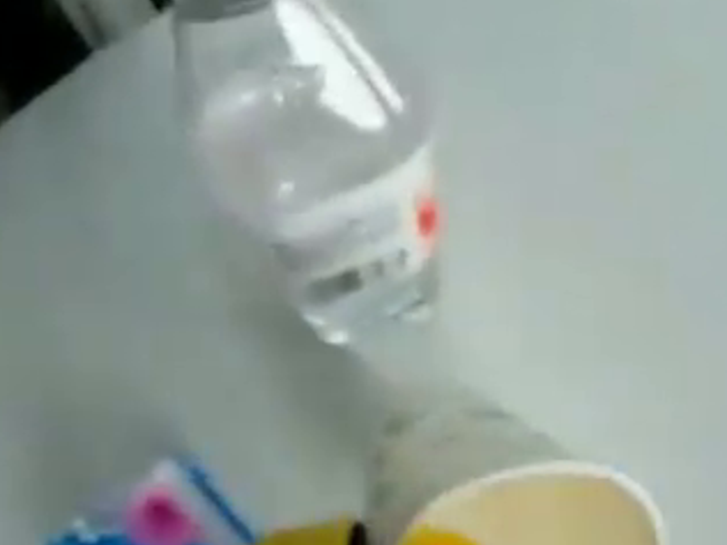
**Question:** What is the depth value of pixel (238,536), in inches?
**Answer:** 6.5

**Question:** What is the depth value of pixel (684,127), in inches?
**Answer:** 8.6

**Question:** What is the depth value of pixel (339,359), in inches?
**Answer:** 7.7

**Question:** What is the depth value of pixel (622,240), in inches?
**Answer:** 7.8

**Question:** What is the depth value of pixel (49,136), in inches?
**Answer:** 12.3

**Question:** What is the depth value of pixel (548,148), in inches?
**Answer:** 8.9

